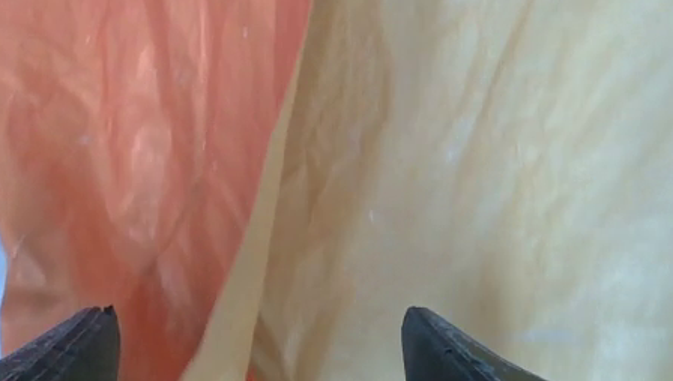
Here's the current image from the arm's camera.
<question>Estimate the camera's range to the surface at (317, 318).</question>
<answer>23.5cm</answer>
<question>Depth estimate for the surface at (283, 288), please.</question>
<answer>24.0cm</answer>
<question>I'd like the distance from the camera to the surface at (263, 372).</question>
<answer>23.7cm</answer>
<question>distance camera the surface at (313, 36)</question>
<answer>25.3cm</answer>
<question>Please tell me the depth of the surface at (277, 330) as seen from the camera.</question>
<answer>23.8cm</answer>
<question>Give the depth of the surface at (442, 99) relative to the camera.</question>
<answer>23.5cm</answer>
